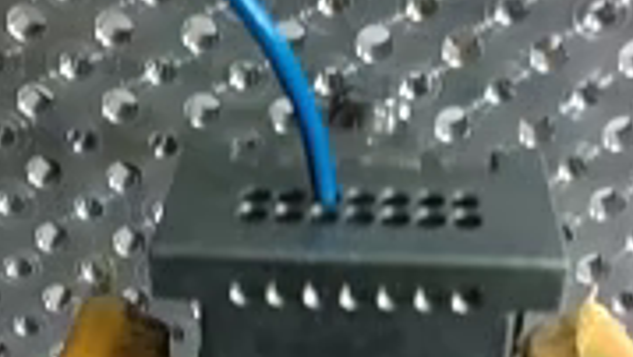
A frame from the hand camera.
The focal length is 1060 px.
The connector at pixel (358,252) lies at roughly 0.113 m from the camera.
From the lens, point (213,330) is about 0.118 m away.
The Euclidean distance from the connector at pixel (358,252) to point (585,348) measures 0.030 m.
Looking through the camera, point (574,15) is about 0.240 m away.
For point (585,348) versus point (206,104), closer to the camera is point (585,348).
